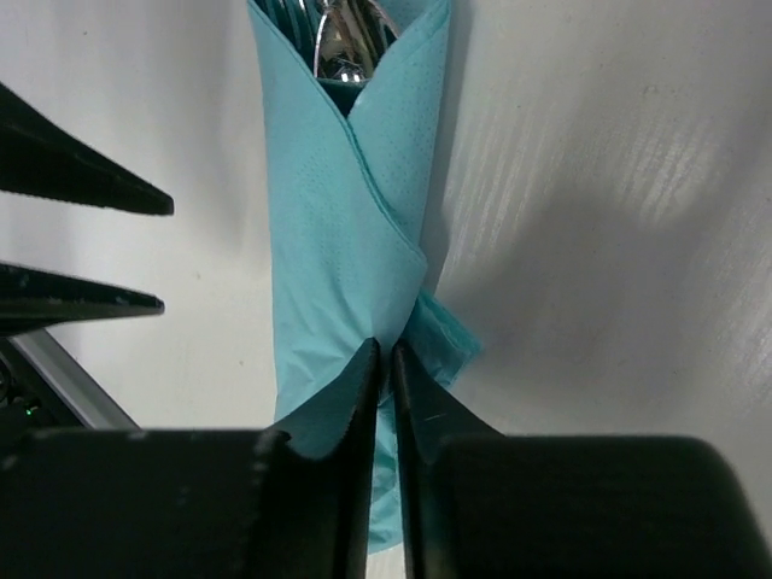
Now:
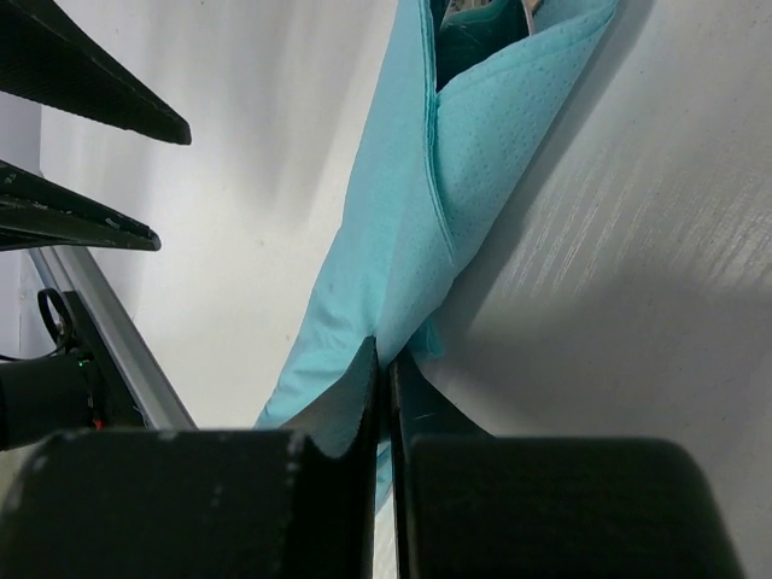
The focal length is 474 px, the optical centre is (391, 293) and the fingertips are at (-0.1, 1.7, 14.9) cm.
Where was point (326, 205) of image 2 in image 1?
[254, 237]
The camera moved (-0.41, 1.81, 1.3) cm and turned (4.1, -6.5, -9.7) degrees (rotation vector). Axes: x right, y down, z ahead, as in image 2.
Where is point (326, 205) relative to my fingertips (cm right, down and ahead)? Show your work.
Same point in image 1: (254, 237)
Lens distortion: small
With the camera's turn undone = (254, 237) rotated by (-4.1, 6.5, 9.7) degrees = (319, 255)
Disparity in y = 255 - 205 = 50 px
Pixels from centre = 255 - 293 = -38 px
Depth = (focal length × move down - pixels from centre × move ahead) / disparity = (474 × 1.81 - (-38) × 1.3) / 50 = (857.94 - (-49.4)) / 50 = 907.34 / 50 = 18.1 cm
Right of the camera = (x - centre x) × depth / focal length = (326 - 391) × 18.1 / 474 = -2.5 cm
Down from the camera = (y - centre y) × depth / focal length = (205 - 293) × 18.1 / 474 = -3.4 cm
Offset = (right, down, depth) - fingertips = (-2.5, -3.4, 18.1) - (-0.1, 1.7, 14.9) = (-2.4, -5.1, 3.2) cm
If I closed now, would that point be between the fingertips? no
